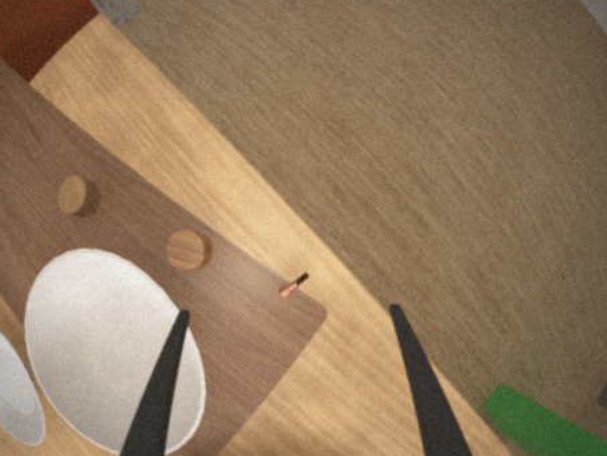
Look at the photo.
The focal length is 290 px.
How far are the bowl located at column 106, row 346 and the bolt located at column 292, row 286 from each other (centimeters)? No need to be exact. 17 cm.
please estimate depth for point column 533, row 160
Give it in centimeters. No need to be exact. 112 cm.
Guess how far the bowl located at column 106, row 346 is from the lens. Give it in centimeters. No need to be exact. 19 cm.
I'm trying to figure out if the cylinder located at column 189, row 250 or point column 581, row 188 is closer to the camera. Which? The cylinder located at column 189, row 250.
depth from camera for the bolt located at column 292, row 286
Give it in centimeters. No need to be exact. 20 cm.
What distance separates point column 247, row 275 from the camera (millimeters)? 209 mm.
